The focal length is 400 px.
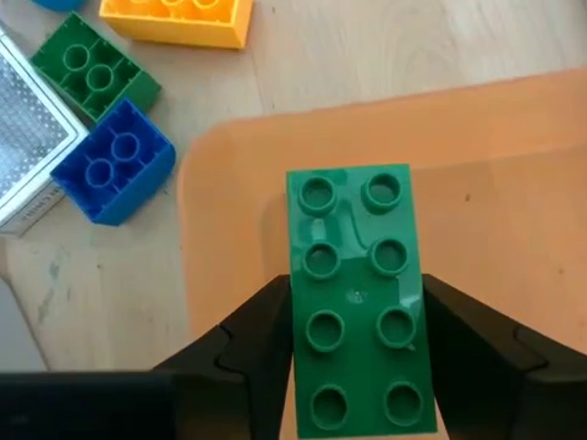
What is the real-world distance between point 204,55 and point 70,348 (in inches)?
6.06

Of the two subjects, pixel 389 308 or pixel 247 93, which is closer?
pixel 389 308

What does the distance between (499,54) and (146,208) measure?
0.591 feet

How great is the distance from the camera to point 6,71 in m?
0.189

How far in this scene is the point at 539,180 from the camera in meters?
0.167

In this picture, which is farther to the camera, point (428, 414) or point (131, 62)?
point (131, 62)

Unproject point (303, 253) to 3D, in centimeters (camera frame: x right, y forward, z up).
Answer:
(0.3, 9.3, -0.8)

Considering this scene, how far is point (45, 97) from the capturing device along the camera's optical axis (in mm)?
184

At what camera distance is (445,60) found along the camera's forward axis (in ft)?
0.589

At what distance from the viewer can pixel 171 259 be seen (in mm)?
187

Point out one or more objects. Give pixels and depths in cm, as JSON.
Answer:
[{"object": "orange tray", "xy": [533, 185], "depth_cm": 16.7}]

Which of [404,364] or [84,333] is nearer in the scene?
[404,364]

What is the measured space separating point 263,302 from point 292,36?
15.1 cm

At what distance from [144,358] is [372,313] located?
133mm

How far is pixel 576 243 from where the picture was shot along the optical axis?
162 millimetres

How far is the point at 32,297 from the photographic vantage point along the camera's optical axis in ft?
0.635

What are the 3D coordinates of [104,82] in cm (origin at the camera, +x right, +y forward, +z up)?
(-8.6, 18.4, 6.3)

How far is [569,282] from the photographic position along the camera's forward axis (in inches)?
6.30
